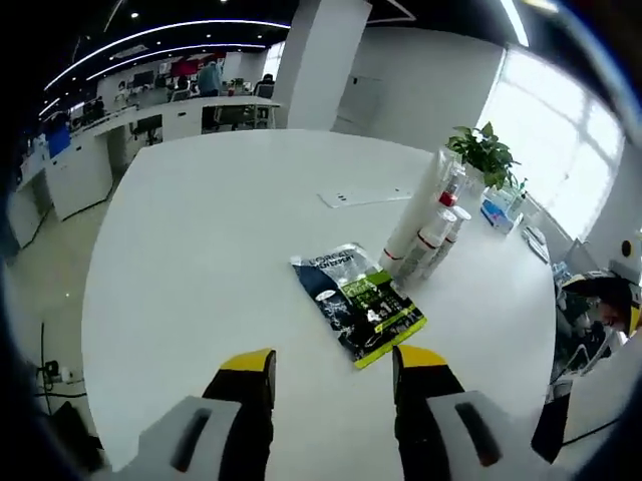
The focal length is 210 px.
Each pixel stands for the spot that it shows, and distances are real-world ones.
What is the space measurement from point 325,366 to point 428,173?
21.9cm

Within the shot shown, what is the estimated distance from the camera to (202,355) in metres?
0.159

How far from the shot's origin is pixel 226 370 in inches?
3.15

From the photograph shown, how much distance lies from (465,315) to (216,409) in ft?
1.107

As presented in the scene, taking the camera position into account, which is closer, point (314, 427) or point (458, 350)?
point (314, 427)

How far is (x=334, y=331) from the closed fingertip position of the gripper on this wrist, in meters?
0.094

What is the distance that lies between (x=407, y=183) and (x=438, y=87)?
7.848ft

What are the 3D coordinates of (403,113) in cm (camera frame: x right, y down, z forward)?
(97.4, -187.0, 224.4)

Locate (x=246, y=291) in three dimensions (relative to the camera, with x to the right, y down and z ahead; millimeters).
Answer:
(-95, 42, 224)

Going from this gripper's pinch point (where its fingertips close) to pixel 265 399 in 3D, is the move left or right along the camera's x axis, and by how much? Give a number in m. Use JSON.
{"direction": "left", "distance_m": 0.024}

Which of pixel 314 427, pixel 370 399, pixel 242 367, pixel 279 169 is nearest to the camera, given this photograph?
pixel 242 367

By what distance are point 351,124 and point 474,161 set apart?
2.730 metres

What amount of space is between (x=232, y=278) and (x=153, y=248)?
13.9 cm

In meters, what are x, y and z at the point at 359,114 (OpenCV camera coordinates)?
(0.451, -2.159, 2.744)

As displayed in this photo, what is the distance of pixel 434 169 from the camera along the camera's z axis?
0.609 ft

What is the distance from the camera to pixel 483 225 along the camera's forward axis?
0.566 meters

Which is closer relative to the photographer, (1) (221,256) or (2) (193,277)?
(2) (193,277)

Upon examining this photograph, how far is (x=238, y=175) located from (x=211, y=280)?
0.908 ft

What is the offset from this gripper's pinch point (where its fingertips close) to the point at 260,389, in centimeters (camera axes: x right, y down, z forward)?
(-2.6, 0.5, -5.4)

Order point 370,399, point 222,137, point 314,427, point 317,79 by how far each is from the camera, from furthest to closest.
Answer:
point 317,79 > point 222,137 > point 370,399 > point 314,427

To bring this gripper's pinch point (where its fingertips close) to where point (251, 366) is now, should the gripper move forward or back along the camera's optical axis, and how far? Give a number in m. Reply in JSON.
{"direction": "back", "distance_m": 0.040}

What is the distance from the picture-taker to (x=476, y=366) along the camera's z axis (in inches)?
8.23

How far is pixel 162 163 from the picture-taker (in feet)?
1.284

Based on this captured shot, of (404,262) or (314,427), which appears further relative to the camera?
(404,262)

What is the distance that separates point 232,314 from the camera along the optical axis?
7.86 inches

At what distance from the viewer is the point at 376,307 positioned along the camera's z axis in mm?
244

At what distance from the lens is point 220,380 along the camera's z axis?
0.235 ft
